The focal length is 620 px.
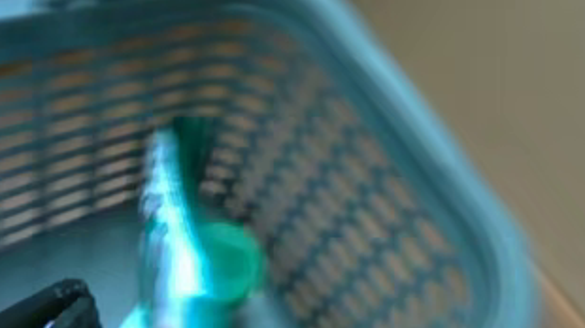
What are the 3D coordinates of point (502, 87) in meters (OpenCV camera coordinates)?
(0.234, -0.084, 0.651)

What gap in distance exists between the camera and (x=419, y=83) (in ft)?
2.467

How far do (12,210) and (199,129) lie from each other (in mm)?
138

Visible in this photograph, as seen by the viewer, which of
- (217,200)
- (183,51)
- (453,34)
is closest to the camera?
(183,51)

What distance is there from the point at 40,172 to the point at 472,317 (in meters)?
0.303

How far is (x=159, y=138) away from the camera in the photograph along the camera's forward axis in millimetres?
494

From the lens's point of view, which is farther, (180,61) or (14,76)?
(180,61)

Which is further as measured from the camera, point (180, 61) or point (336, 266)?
point (336, 266)

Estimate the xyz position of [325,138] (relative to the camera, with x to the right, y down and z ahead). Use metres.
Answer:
(0.025, -0.019, 0.440)

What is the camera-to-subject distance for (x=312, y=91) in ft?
1.424

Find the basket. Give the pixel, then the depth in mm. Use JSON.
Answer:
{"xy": [359, 38], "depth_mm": 391}

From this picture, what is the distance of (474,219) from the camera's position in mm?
351

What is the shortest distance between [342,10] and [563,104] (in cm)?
31.8

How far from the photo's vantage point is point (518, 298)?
324mm

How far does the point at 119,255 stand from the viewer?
539mm

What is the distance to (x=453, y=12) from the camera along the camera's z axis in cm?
66.1

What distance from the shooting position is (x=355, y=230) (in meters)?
0.440

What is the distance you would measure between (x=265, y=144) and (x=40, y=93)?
17.0 centimetres
